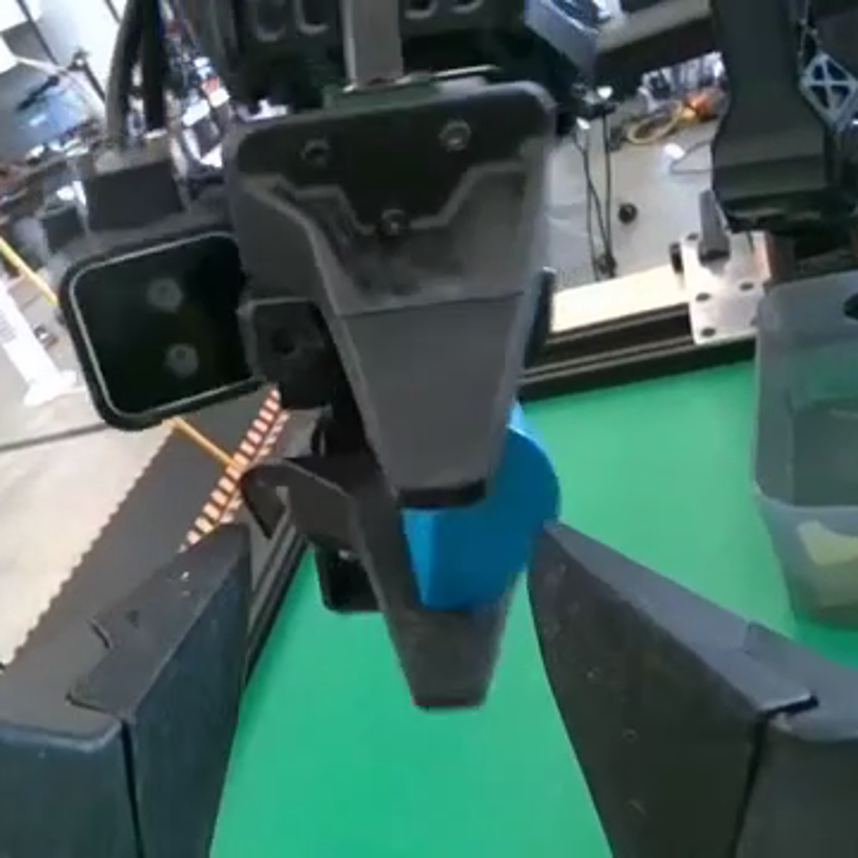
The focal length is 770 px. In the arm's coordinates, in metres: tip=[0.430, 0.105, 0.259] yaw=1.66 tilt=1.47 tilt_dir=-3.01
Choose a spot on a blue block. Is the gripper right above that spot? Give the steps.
Blue block: at (487, 530)
Going straight down, the gripper lands at: (462, 709)
Gap right in the image ≈ 0.014 m
Gap up in the image ≈ 0.019 m
Image right, in the arm's axes = (cos(yaw), sin(yaw)) = (cos(1.66), sin(1.66)) = (-0.089, 0.996)
Image up, in the arm's axes = (-sin(yaw), cos(yaw)) = (-0.996, -0.089)
Move = gap right × image right + gap up × image up = 0.014 × (-0.089, 0.996) + 0.019 × (-0.996, -0.089) = (-0.020, 0.012) m
Goal = tip + move = (0.430, 0.105) + (-0.020, 0.012) = (0.410, 0.117) m
Length of the move = √((-0.020)² + 0.012²) = 0.023 m
Lined up (within 0.02 m)? 0.023 ≥ 0.02, so no
